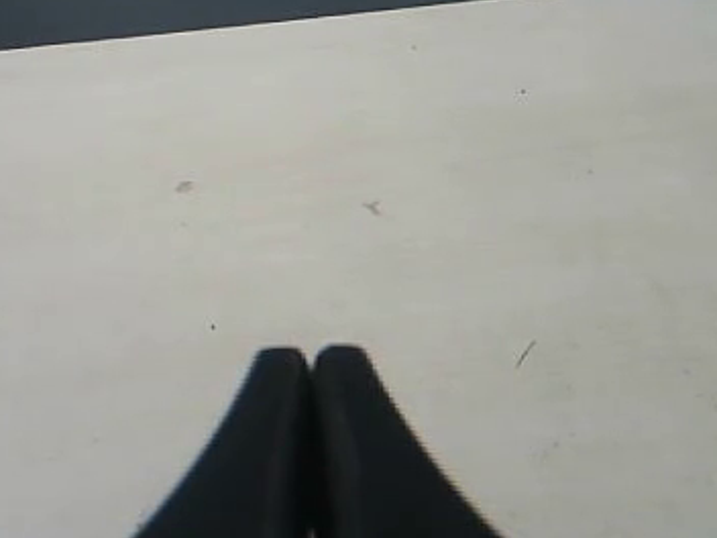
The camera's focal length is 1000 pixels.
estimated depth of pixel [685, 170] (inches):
20.8
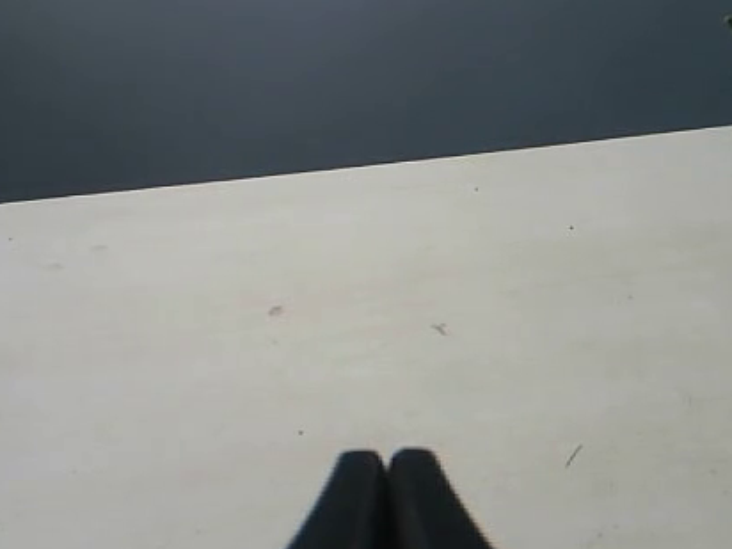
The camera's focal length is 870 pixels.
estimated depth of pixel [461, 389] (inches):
18.1
